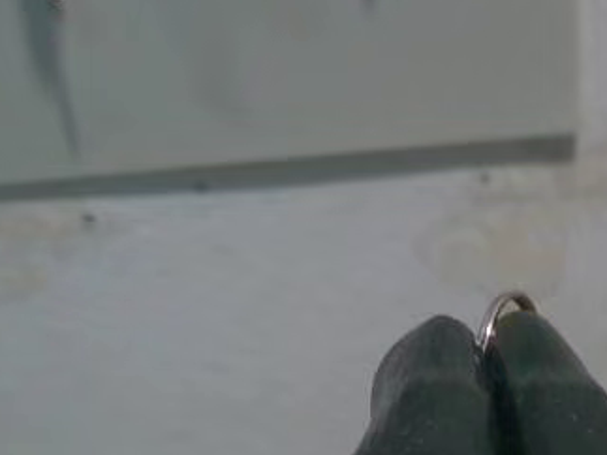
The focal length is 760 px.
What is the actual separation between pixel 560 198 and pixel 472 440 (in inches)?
6.84

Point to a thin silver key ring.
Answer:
[502, 307]

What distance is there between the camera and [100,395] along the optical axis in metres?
0.290

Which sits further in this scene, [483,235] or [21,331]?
[21,331]

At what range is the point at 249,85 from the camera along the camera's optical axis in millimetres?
232

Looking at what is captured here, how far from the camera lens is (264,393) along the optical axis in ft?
0.898

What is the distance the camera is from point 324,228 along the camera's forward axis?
0.805ft

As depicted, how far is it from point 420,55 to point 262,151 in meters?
0.056

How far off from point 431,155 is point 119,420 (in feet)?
0.509

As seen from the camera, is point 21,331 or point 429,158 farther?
point 21,331

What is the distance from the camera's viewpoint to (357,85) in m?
0.225

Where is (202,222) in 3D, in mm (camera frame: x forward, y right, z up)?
(253, -32, 1)

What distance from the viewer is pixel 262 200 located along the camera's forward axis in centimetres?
24.6

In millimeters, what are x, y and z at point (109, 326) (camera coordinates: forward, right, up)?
(277, -67, -35)

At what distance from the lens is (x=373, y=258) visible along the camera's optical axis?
24.6 centimetres

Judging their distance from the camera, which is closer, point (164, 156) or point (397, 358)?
point (397, 358)

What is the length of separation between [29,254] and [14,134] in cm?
4.2

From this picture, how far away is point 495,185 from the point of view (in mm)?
229
